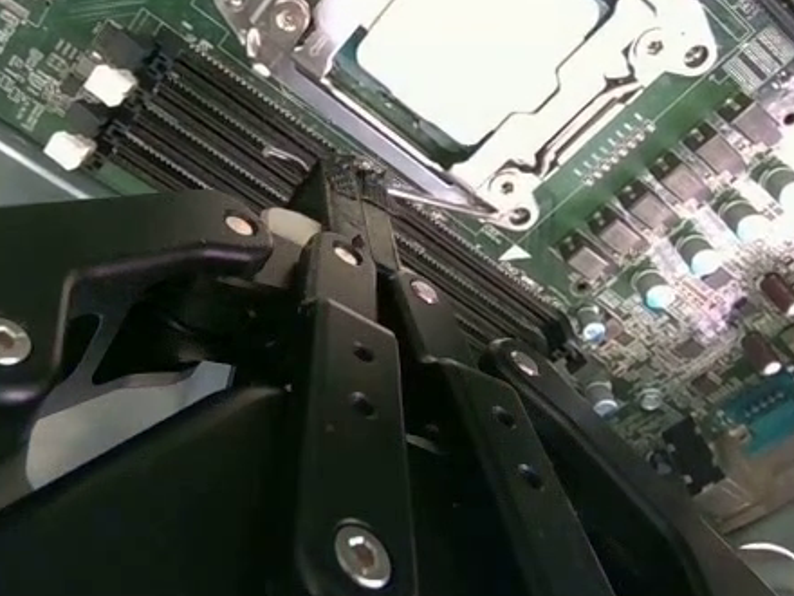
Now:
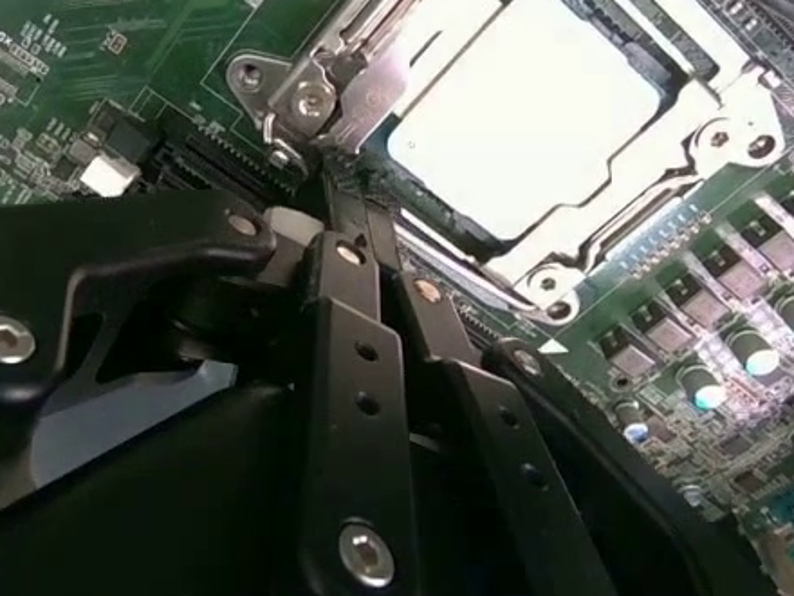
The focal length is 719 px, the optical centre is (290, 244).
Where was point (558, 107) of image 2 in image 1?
[507, 18]
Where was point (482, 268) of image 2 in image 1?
[447, 174]
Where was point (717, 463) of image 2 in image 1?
[674, 366]
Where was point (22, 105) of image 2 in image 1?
[34, 27]
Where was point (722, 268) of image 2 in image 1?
[666, 172]
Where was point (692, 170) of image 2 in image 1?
[632, 78]
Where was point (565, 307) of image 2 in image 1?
[526, 214]
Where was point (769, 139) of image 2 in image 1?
[703, 50]
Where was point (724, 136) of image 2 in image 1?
[659, 45]
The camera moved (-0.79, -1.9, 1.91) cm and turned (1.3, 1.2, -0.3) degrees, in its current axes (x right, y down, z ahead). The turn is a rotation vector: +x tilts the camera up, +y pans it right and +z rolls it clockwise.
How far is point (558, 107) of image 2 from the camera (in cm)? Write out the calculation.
Same point in image 1: (507, 18)
Lens distortion: small
With the camera's turn undone = (507, 18) rotated by (-1.3, -1.2, 0.3) degrees = (490, 38)
Parallax in y = 38 - 107 = -69 px
Pixels from centre = 38 - 244 = -206 px
Depth = (focal length * move down - pixels from centre * move ahead) / parallax = (719 * (-1.9) - (-206) * 1.91) / (-69) = (-1366.1 - (-393.46)) / (-69) = -972.64 / (-69) = 14.1 cm
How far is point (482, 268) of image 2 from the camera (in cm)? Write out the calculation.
Same point in image 1: (447, 174)
Lens distortion: small
With the camera's turn undone = (447, 174) rotated by (-1.3, -1.2, 0.3) degrees = (431, 191)
Parallax in y = 191 - 268 = -77 px
Pixels from centre = 191 - 244 = -53 px
Depth = (focal length * move down - pixels from centre * move ahead) / parallax = (719 * (-1.9) - (-53) * 1.91) / (-77) = (-1366.1 - (-101.23)) / (-77) = -1264.87 / (-77) = 16.4 cm
